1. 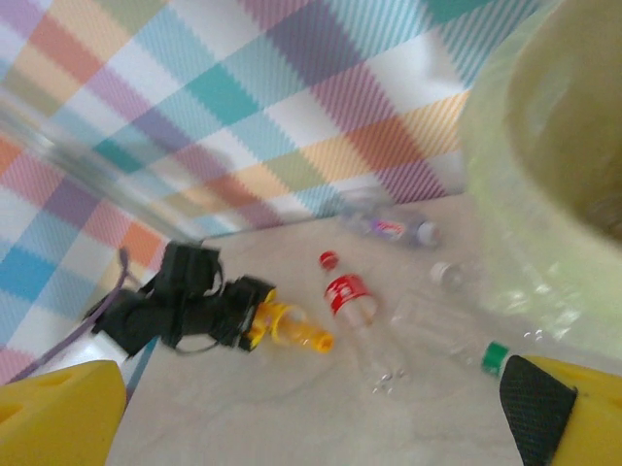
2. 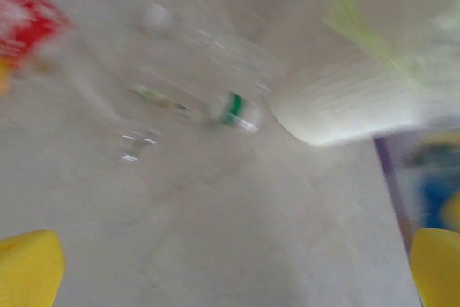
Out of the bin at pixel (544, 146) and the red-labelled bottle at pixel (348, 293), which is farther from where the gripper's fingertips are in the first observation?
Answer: red-labelled bottle
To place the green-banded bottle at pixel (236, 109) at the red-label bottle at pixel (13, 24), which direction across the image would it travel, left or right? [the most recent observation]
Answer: left
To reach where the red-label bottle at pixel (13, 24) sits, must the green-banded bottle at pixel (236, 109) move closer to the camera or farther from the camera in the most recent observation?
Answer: closer
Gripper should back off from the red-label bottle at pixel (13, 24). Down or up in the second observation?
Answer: down
